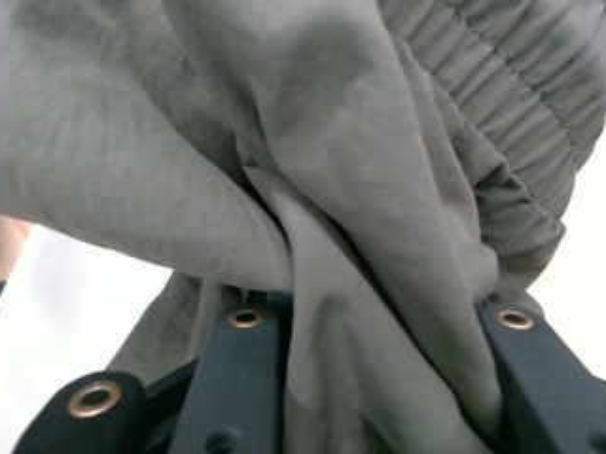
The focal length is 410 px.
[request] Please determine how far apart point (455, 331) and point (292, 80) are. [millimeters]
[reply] 49 mm
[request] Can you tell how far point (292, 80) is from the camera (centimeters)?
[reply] 6.7 cm
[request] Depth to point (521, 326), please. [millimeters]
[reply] 72 mm
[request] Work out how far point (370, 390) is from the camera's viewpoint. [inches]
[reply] 2.6 in
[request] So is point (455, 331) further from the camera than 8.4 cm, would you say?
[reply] no
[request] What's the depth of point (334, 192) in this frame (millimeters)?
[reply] 69 mm
